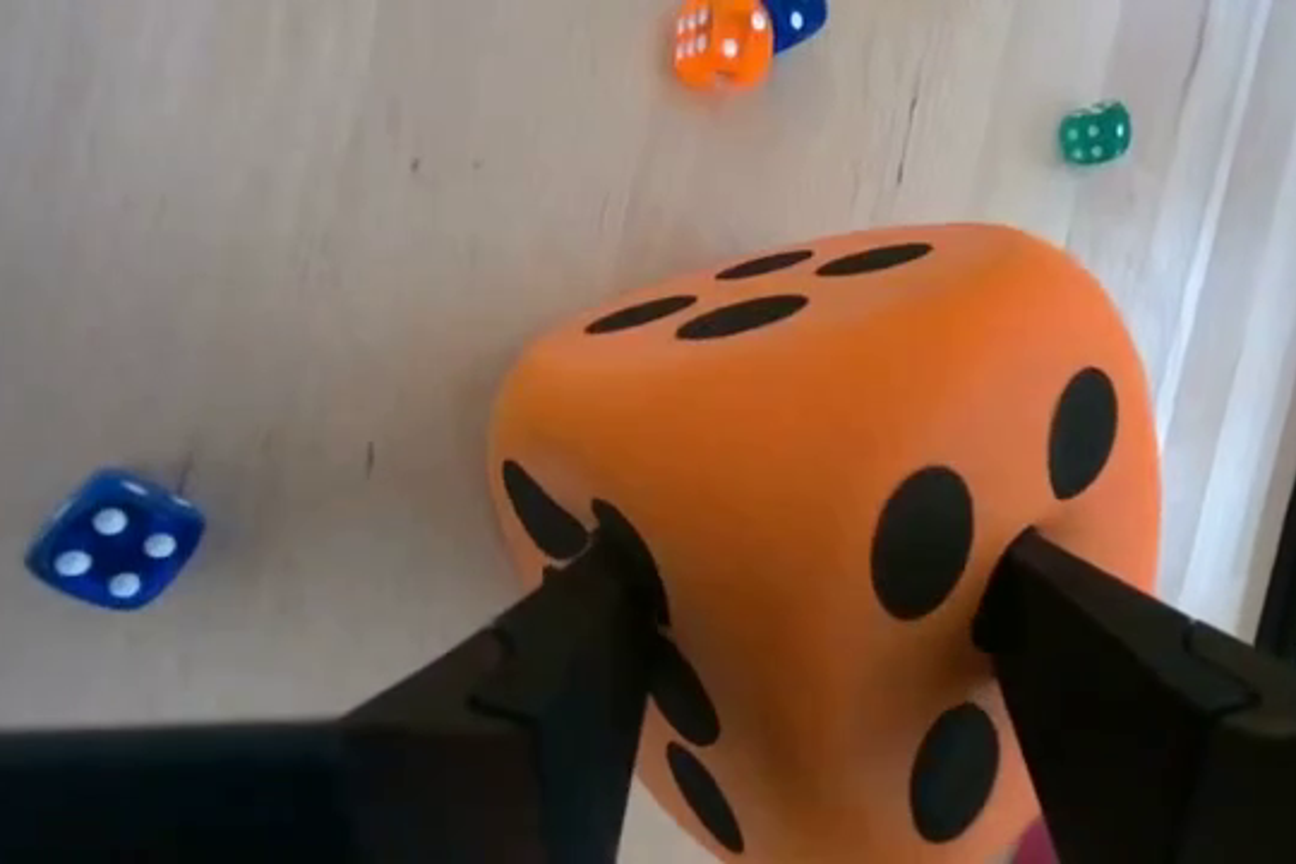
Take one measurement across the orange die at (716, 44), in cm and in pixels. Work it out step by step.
True size ≈ 1.6 cm
Edge pixels: (675, 44), (774, 44)
Apparent size = 774 − 675 = 99 px
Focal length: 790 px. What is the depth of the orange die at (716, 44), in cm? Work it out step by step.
Depth = focal length × true size ÷ apparent size = 790 × 1.6 ÷ 99 = 12.8 cm
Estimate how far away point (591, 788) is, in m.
0.074
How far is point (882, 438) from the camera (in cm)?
7.6
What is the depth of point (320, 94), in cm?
9.5
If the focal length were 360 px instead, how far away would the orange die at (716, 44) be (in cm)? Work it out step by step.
Depth = focal length × true size ÷ apparent size = 360 × 1.6 ÷ 99 = 5.8 cm
